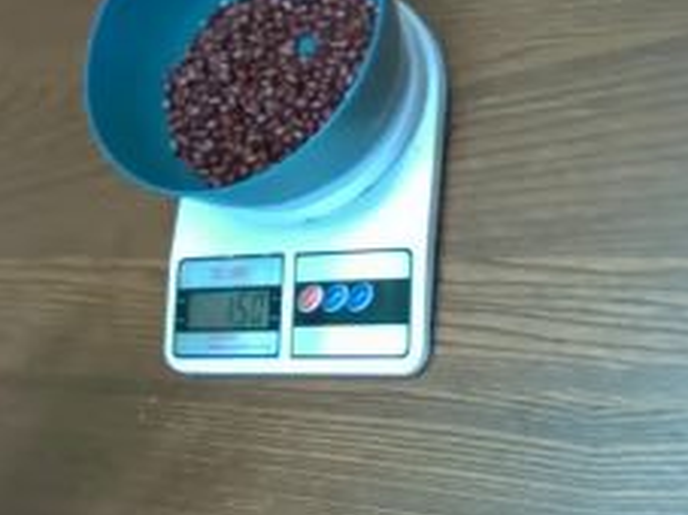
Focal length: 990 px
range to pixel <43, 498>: 57.6 centimeters
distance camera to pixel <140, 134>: 52.8 centimeters
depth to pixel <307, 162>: 45.3 centimeters
